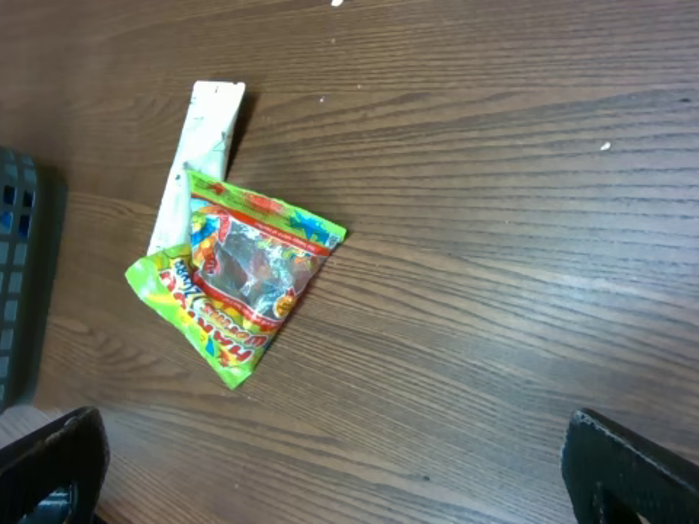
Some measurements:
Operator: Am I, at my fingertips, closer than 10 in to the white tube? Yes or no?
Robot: no
